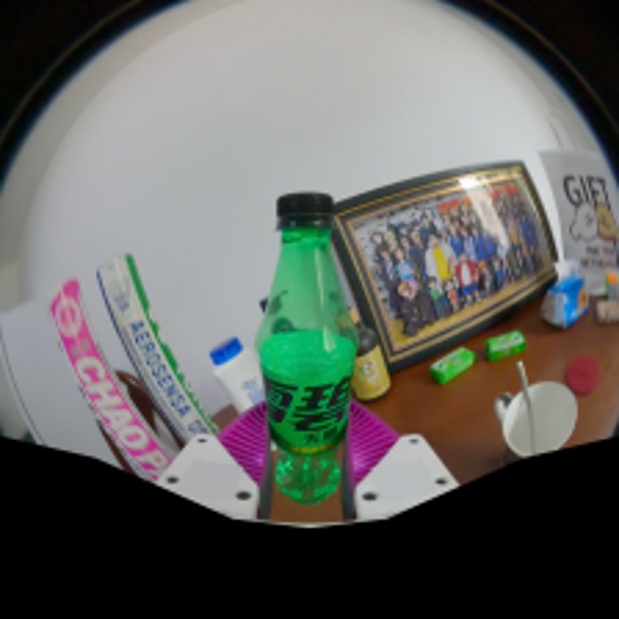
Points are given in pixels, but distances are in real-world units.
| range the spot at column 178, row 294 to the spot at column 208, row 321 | 0.111 m. |
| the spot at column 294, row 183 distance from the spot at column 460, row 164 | 0.421 m. |
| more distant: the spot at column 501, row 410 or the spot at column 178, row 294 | The spot at column 178, row 294. |
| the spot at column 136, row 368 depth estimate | 0.263 m. |
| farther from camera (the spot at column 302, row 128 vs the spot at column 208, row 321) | The spot at column 208, row 321. |
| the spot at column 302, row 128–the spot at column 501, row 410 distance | 0.629 m. |
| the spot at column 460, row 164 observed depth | 0.429 m. |
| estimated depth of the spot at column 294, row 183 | 0.480 m. |
